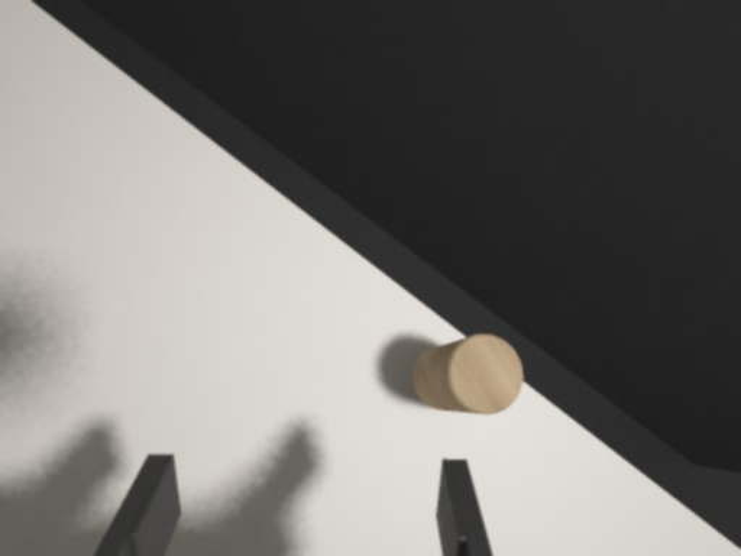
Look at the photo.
1. Is the fingertip distance to point <429, 400> shorter than 20cm?
Yes.
2. So if I just push forward from here, do I pass within 4cm of point <212, 484>?
No.
3. What move do the gripper fingers need, in their own frame, to reach the cylinder? I need it in centimetres. Digits only. Positive means right and down and forward.
[5.3, -0.2, 5.0]
4. If the jaws kept going straight ahead, would they pass within 2cm of point <365, 461>?
No.
